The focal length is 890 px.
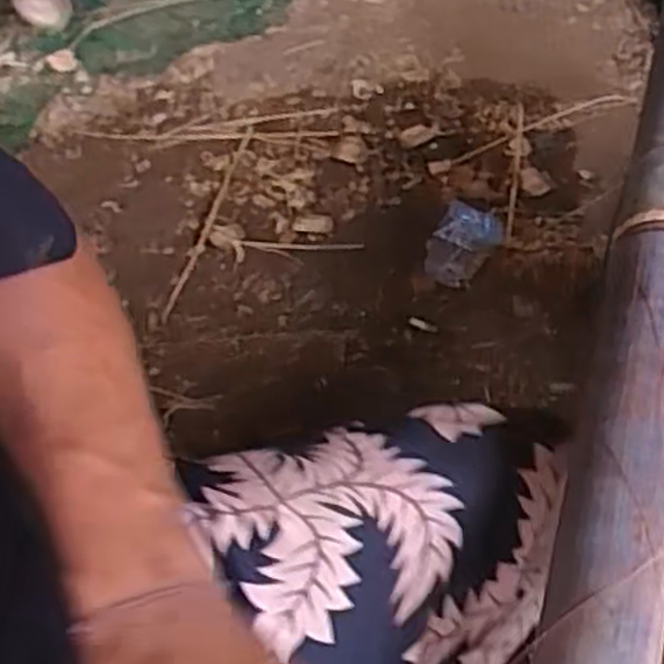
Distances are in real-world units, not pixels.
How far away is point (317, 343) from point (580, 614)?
55.2cm

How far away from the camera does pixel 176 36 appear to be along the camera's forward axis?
126.9cm

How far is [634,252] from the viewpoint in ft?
1.92

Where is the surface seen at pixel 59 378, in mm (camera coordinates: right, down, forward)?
(-107, 20, 375)

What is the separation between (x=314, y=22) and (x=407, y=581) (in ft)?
3.03

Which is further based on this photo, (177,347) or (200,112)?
(200,112)

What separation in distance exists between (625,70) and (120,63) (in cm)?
66.6

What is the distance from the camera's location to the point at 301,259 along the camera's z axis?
41.20 inches

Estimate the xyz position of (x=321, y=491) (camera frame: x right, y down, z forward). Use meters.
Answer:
(-0.006, 0.103, 0.570)

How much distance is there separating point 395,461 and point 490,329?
0.41m

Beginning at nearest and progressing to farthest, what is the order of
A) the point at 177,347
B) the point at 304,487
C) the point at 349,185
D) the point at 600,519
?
the point at 600,519 < the point at 304,487 < the point at 177,347 < the point at 349,185

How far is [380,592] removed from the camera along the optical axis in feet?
1.78

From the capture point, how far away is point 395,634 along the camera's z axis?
1.758ft

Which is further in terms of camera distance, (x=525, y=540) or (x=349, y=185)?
(x=349, y=185)

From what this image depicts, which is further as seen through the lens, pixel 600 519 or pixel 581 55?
pixel 581 55

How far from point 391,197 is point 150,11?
1.509 ft

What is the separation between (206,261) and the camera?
1059mm

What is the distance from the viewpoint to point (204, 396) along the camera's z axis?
0.95 meters

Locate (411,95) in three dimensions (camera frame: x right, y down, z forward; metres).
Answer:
(0.106, -0.301, 1.170)

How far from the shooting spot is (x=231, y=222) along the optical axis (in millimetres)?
1088

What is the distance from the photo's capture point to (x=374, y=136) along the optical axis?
1141 mm

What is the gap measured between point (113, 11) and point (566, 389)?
0.82 metres

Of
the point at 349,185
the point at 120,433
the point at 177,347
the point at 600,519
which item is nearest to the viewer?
the point at 120,433
